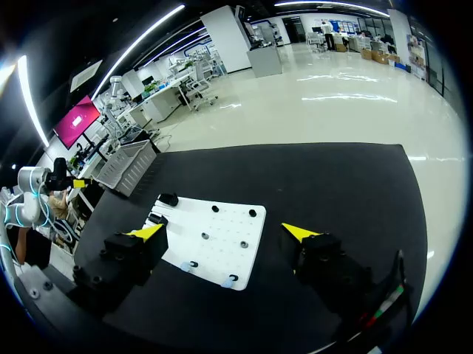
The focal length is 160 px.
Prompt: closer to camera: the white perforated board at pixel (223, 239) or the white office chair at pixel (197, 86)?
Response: The white perforated board.

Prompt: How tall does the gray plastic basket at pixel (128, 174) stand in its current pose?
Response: ~8 cm.

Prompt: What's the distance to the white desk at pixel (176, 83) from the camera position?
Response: ~303 cm.

